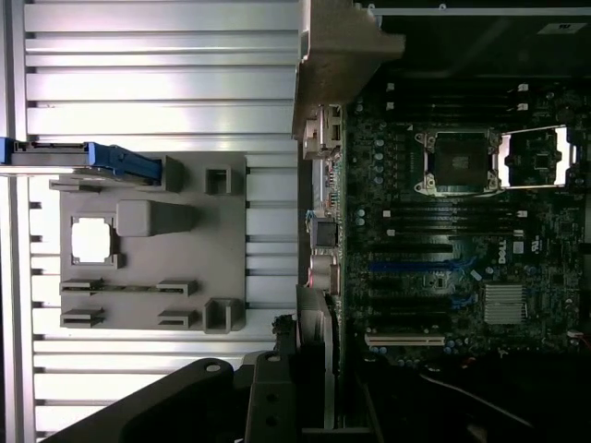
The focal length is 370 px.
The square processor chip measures 5.9 centimetres across.
